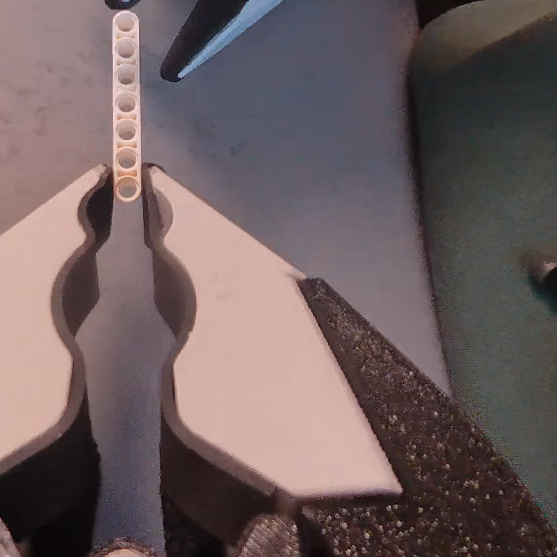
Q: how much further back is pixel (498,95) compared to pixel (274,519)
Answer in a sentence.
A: Pixel (498,95) is farther by 21.5 centimetres.
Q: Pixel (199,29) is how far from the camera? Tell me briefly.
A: About 15.4 centimetres.
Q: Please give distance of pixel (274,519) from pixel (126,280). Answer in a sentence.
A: That's roughly 11.9 centimetres.
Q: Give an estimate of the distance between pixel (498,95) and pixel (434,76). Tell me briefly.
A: Looks like 3.8 centimetres.
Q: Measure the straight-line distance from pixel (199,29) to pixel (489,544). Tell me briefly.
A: Just about 13.8 centimetres.
